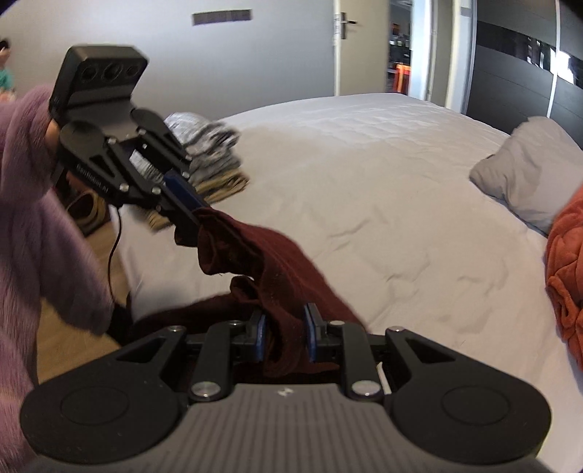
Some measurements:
The camera depth at the spot at x=223, y=185 is 56 centimetres.
The range from the camera to the spot at x=241, y=69 is 160 centimetres.
From where the picture was taken, the spot at x=241, y=208 is about 54 centimetres away.
The camera depth at the spot at x=195, y=64 is 141 centimetres.
The estimated depth of the spot at x=429, y=280 from the camera is 39 centimetres.
Of the spot at x=402, y=180 and the spot at x=428, y=127, the shallower in depth is the spot at x=402, y=180.
